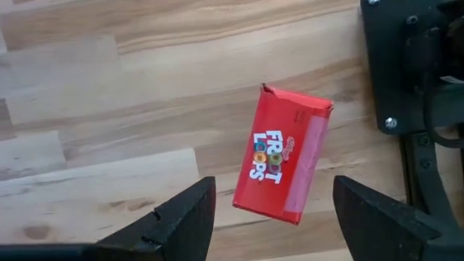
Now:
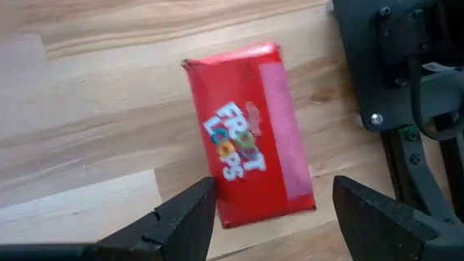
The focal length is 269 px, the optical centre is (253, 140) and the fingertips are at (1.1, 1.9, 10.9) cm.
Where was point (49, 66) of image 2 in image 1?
[119, 60]
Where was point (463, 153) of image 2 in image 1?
out of view
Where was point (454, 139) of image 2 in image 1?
out of view
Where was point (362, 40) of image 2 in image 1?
[386, 46]
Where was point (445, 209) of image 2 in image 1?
[446, 211]
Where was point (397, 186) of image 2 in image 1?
[408, 185]
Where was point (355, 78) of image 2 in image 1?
[375, 83]
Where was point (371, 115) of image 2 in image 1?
[386, 118]
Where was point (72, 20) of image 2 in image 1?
[137, 22]
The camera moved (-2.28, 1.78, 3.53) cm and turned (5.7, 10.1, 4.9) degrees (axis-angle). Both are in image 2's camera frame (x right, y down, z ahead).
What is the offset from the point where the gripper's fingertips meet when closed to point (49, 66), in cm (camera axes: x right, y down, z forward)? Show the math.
Match in image 1: (119, 60)
Lens distortion: small
Without the rotation = (119, 60) rotated by (-5.7, -10.1, -4.9) degrees = (52, 96)
Disparity in y = 96 − 66 = 30 px
Pixels from centre = 96 − 140 = -44 px
Depth = (focal length × move down − pixels from centre × move ahead) ÷ disparity = (269 × 1.78 − (-44) × 3.53) ÷ 30 = (478.82 − (-155.32)) ÷ 30 = 634.14 ÷ 30 = 21.1 cm
Right of the camera ≈ -16.3 cm
Down from the camera ≈ -5.9 cm
From the fingertips = (right, down, depth) − fingertips = (-16.3, -5.9, 21.1) − (1.1, 1.9, 10.9) = (-17.4, -7.8, 10.2) cm
Between the fingers? no
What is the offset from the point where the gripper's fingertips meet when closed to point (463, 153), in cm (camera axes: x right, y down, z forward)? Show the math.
Match in image 1: out of view, so can't triangulate
Depth by eye ≈ 23.2 cm
Right of the camera ≈ 18.4 cm
Down from the camera ≈ 1.1 cm
From the fingertips = (right, down, depth) − fingertips = (18.4, 1.1, 23.2) − (1.1, 1.9, 10.9) = (17.3, -0.8, 12.3) cm
Between the fingers? no
